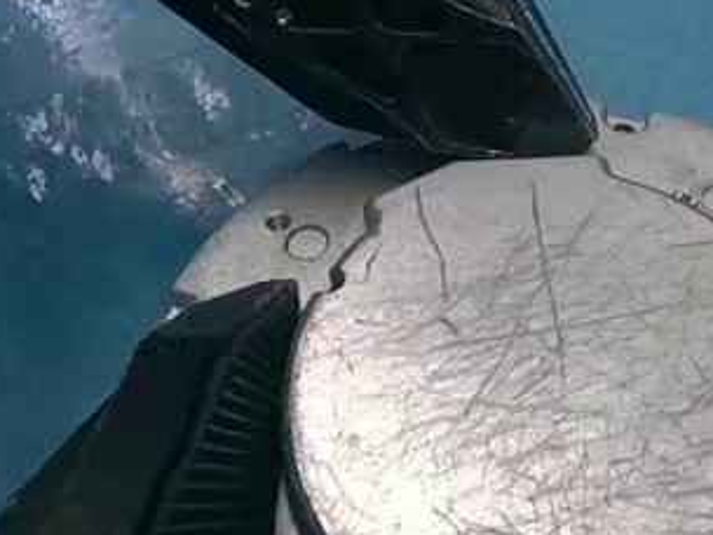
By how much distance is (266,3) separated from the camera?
4.07 inches

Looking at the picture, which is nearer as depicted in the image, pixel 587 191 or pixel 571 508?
pixel 571 508

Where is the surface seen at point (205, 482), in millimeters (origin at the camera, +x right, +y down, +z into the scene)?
(-12, 17, 76)

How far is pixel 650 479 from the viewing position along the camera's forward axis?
0.084m

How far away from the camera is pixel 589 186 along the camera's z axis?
104mm

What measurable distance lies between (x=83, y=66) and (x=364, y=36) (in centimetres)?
9.3

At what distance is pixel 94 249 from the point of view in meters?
0.156

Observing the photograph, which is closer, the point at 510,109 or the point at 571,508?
the point at 571,508

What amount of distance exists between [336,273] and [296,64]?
0.98 inches

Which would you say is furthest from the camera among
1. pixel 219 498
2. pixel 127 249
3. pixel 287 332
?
pixel 127 249

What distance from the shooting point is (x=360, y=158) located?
11.7 centimetres

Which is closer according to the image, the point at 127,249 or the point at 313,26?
the point at 313,26

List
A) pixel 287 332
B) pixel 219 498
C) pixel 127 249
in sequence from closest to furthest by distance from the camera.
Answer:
pixel 219 498 → pixel 287 332 → pixel 127 249

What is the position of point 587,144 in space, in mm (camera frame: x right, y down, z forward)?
(28, -15, 110)

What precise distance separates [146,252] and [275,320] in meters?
0.064

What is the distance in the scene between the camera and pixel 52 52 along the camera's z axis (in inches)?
7.17

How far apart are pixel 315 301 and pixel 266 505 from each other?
0.022 m

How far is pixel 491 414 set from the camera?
0.089m

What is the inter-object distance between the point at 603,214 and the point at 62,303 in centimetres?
8.9

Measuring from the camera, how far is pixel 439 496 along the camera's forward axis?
0.085m

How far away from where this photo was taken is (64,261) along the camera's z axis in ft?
0.510

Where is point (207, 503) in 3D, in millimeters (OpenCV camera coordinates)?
(-12, 19, 76)
